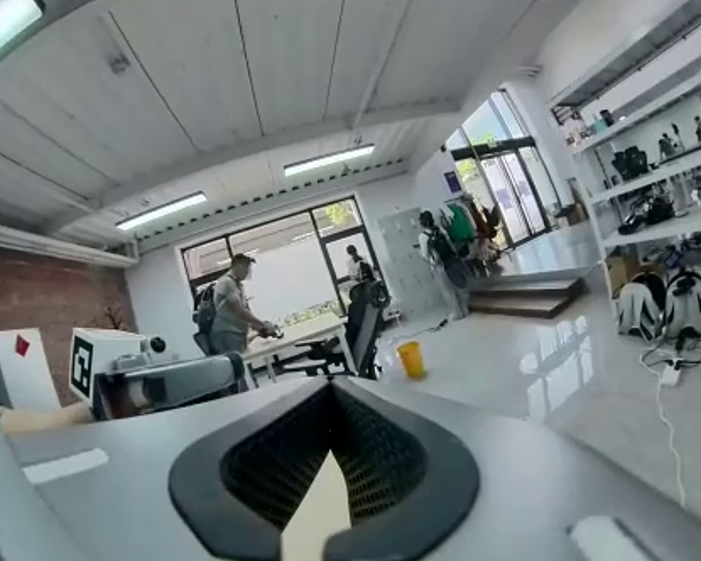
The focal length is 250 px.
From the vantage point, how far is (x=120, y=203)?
2140mm

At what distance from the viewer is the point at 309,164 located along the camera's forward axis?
2788 millimetres

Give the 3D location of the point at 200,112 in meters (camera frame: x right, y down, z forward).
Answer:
(-1.296, -1.440, 1.704)

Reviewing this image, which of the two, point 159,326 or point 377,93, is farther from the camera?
point 159,326

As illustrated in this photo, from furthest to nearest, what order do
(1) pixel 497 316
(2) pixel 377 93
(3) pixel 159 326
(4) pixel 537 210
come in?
(4) pixel 537 210
(3) pixel 159 326
(1) pixel 497 316
(2) pixel 377 93

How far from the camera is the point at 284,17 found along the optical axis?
1137 mm

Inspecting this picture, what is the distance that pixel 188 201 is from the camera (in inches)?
98.99

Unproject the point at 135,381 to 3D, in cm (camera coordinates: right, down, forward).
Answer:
(-19.1, 9.7, 18.2)

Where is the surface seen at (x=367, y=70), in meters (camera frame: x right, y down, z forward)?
(0.192, -1.954, 1.926)

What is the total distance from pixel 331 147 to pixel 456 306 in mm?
2899

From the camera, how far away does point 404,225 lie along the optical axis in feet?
13.944

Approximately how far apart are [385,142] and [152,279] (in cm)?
470.5

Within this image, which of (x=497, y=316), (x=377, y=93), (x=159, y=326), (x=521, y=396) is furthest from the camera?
(x=159, y=326)

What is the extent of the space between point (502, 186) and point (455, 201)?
176.3 cm

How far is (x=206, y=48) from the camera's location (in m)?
1.138

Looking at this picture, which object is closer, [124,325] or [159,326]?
[124,325]

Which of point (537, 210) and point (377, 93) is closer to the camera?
point (377, 93)

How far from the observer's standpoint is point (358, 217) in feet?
15.842

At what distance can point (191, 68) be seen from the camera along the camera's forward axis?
124.1 cm

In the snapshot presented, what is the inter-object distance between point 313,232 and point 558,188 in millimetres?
6504

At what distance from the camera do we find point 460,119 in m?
3.045

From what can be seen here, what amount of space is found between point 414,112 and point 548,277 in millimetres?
2648

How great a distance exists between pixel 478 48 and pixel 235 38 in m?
2.386
